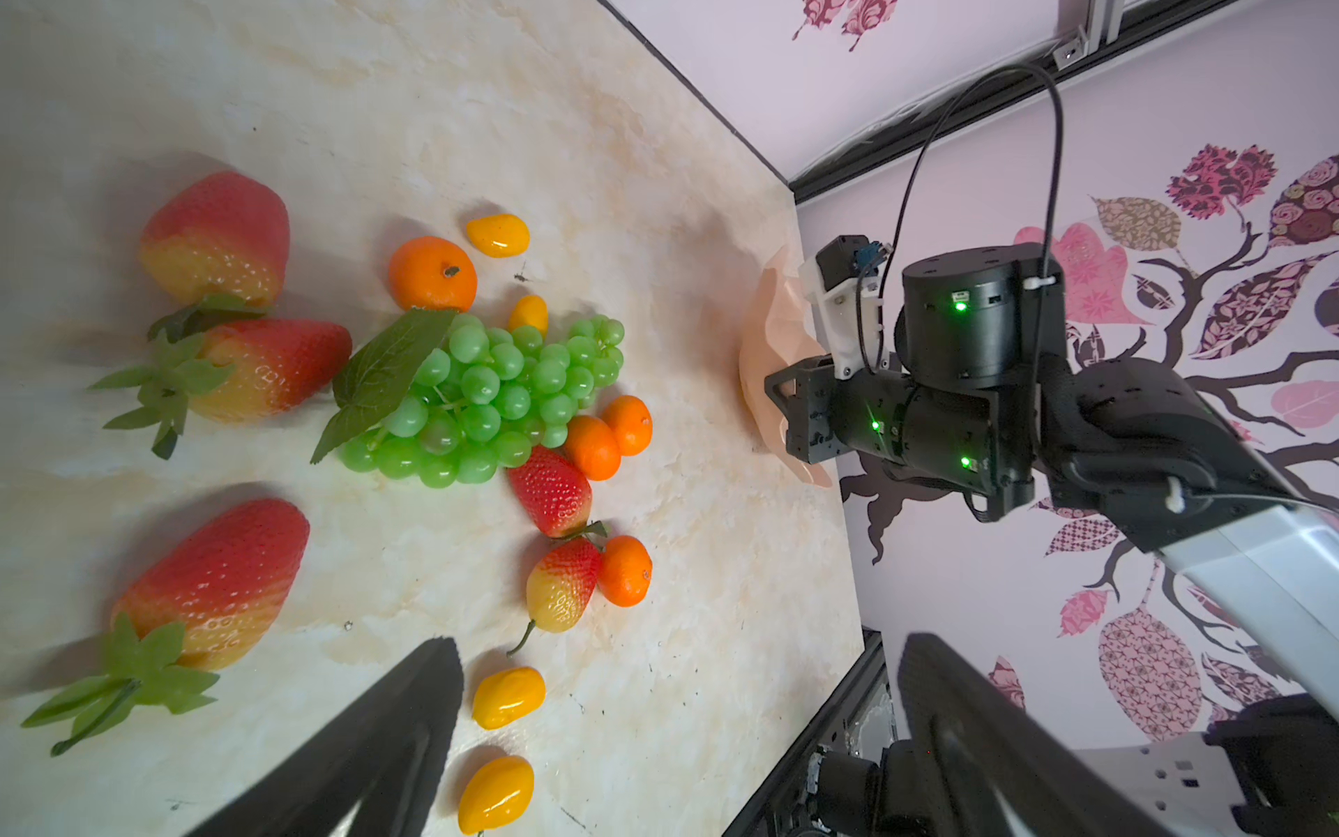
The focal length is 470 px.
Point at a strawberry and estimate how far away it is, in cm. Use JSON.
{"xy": [560, 585], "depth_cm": 26.2}
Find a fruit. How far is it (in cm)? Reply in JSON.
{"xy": [434, 280], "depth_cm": 23.8}
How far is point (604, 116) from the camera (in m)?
0.42
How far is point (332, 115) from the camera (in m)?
0.24
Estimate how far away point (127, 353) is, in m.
0.17
